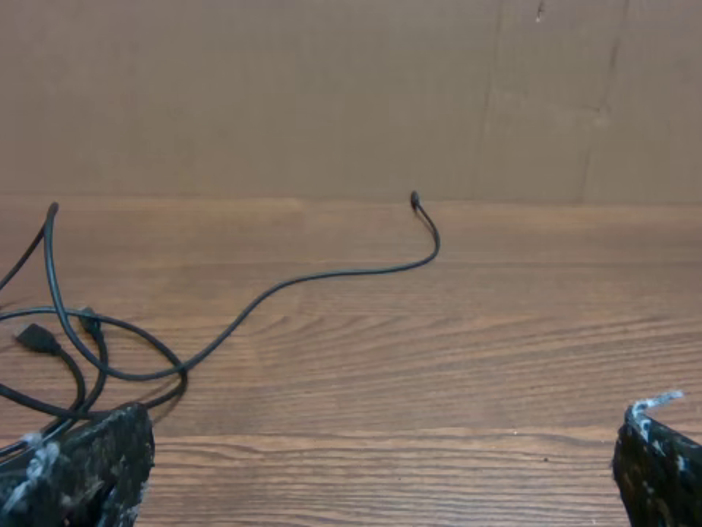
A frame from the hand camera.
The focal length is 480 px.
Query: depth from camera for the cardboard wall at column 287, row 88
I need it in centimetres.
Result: About 55.6 centimetres
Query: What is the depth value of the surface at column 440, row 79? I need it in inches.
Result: About 21.5 inches
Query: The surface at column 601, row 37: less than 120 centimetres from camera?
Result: Yes
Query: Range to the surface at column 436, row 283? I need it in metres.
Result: About 0.445 metres
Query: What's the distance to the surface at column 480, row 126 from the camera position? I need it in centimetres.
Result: About 57.3 centimetres
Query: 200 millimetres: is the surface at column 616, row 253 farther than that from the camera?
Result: Yes
